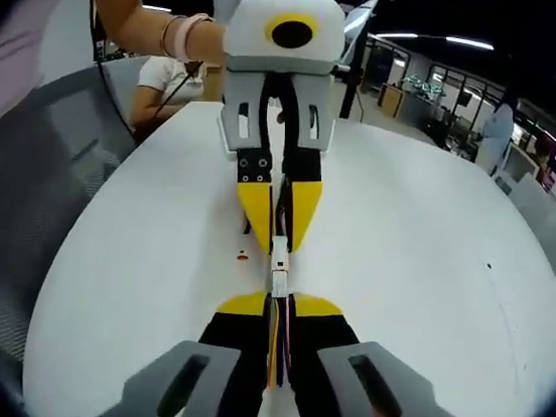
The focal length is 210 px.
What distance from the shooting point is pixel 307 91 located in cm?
13.7

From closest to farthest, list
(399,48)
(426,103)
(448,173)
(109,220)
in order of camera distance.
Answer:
(109,220) < (448,173) < (426,103) < (399,48)

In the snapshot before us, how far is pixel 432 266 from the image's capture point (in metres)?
0.206

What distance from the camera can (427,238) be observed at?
243 mm

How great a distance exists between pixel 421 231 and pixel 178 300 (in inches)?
12.05

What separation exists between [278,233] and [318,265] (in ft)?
0.228

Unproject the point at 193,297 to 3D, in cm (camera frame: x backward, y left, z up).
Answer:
(-15.2, 6.8, -7.3)

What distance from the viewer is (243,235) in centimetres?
20.8

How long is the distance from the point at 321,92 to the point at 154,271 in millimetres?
203

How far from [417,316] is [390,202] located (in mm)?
178

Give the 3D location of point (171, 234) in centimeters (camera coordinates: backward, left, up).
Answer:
(-19.3, 10.6, -2.7)

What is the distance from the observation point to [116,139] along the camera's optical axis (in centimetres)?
25.8

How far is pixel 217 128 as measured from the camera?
386mm

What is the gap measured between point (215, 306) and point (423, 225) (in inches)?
11.61

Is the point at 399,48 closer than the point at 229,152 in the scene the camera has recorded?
No

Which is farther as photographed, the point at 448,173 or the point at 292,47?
the point at 448,173

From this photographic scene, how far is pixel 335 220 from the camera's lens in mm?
244

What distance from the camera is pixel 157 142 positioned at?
1.054 ft

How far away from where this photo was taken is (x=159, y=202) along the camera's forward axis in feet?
0.721

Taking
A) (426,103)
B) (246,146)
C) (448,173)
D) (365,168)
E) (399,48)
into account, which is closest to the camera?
(246,146)

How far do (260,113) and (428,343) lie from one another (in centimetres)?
25.6

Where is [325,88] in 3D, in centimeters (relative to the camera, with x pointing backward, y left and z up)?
(-13.8, -3.6, 9.0)

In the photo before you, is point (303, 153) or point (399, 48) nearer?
point (303, 153)
